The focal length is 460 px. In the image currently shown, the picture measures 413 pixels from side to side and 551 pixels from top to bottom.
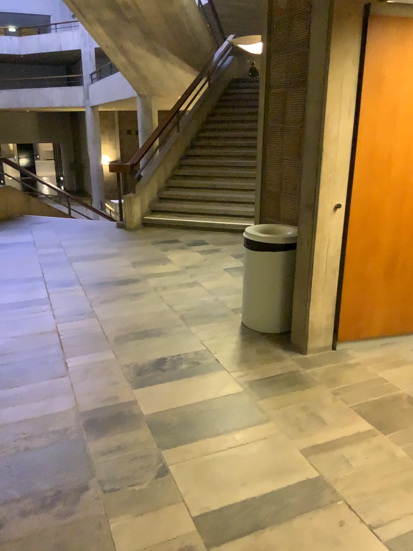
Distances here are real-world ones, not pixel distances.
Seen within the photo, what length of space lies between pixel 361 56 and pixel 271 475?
2265 millimetres

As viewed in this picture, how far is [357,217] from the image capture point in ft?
9.42

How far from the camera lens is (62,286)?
168 inches

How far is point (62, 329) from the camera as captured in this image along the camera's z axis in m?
3.39

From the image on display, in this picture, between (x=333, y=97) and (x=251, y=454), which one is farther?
(x=333, y=97)

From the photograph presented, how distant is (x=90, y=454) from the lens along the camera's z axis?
2098 mm

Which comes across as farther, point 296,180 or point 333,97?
point 296,180

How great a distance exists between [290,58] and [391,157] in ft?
3.96

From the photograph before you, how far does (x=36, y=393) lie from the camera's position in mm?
2576

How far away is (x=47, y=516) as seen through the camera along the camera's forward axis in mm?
1765

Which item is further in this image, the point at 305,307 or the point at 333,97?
the point at 305,307

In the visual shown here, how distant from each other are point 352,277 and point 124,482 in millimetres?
1883

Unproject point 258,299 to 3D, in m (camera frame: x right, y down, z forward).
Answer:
(0.38, 0.21, 3.28)

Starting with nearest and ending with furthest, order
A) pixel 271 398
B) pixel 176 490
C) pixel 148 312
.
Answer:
1. pixel 176 490
2. pixel 271 398
3. pixel 148 312

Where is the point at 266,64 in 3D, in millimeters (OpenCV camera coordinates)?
(474, -1588, 3537)

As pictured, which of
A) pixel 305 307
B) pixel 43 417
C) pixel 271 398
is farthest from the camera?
pixel 305 307

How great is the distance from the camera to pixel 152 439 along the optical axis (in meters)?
2.20

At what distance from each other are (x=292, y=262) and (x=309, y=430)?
1208mm

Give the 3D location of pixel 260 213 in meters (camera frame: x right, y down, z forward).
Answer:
(0.46, -0.48, 3.87)

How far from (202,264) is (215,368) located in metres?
2.17

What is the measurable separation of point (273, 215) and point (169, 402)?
6.24 ft

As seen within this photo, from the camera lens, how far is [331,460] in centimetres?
207

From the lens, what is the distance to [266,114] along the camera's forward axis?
3.63m
